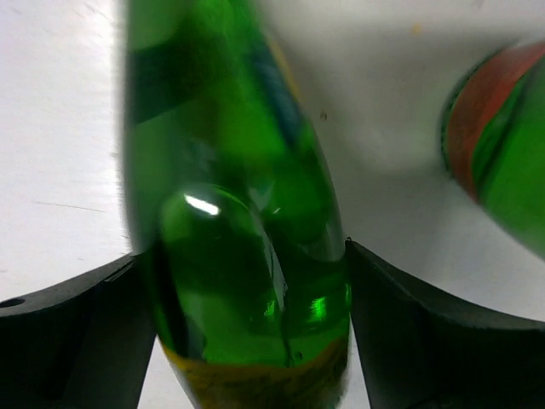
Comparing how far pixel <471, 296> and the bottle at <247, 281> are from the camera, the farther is pixel <471, 296>.
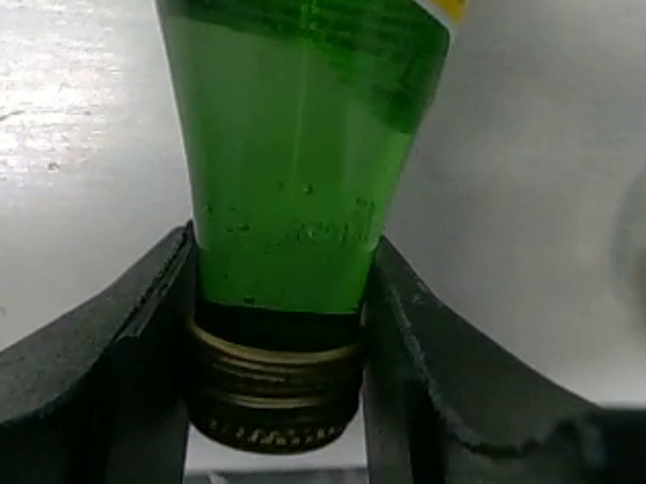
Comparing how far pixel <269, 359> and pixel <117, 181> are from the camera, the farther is pixel <117, 181>.
